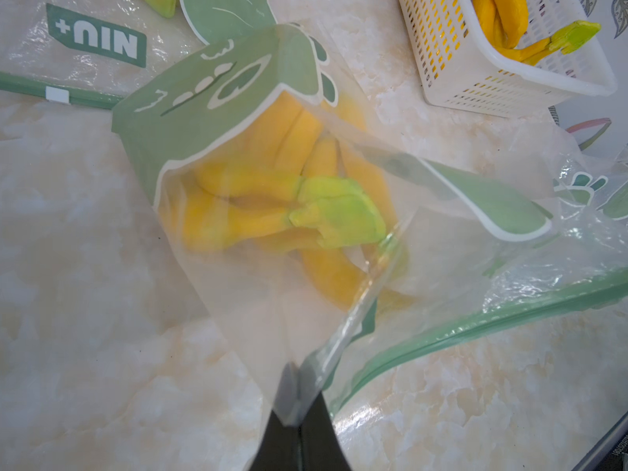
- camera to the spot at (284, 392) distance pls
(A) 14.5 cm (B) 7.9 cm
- (B)
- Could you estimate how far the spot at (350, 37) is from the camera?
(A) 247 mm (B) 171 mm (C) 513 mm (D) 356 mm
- (D)
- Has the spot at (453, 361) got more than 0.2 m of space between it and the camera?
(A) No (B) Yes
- (B)
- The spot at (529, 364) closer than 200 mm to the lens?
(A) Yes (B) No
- (B)
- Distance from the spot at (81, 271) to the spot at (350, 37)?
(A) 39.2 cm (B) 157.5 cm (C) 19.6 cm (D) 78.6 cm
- (A)
